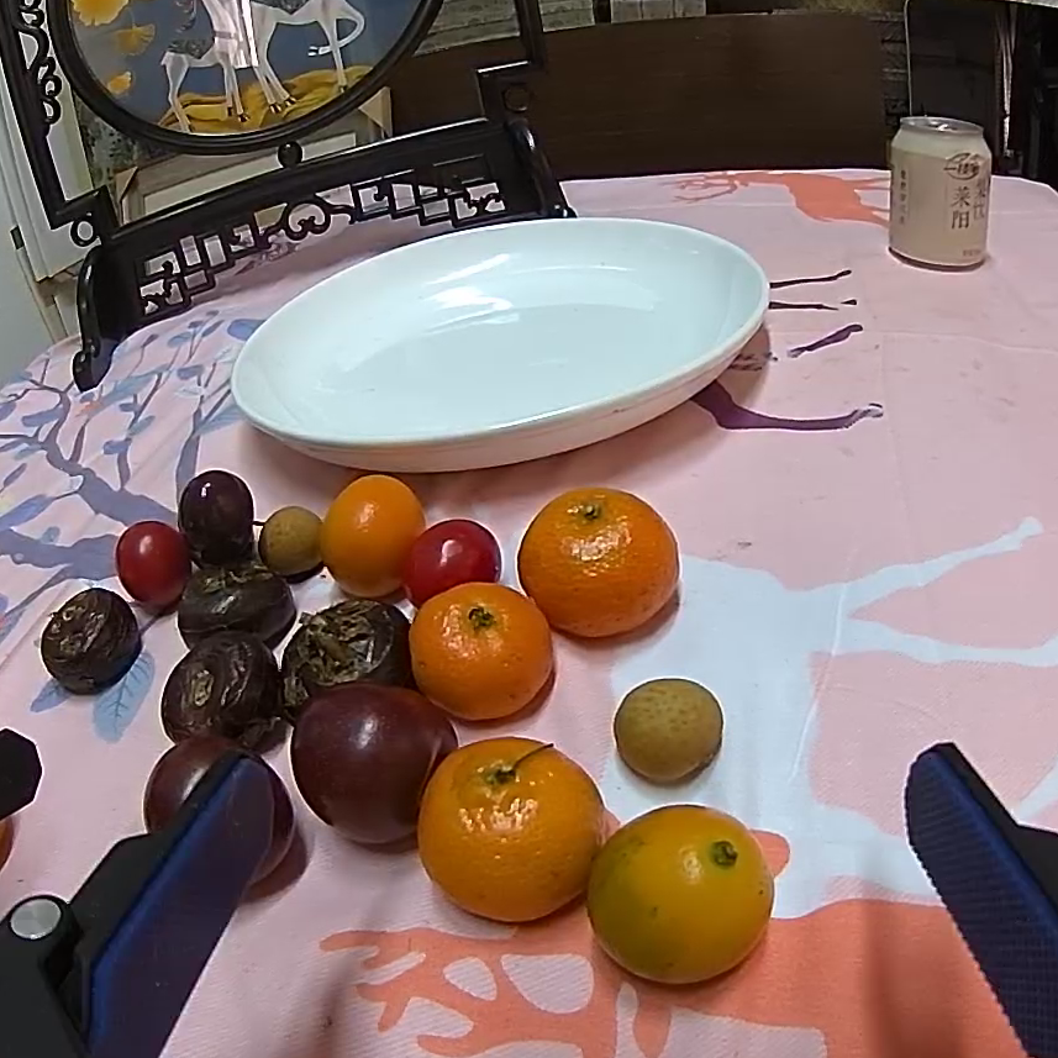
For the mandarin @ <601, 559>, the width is 42 mm.
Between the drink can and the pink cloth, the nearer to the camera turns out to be the pink cloth.
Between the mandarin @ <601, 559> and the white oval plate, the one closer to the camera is the mandarin.
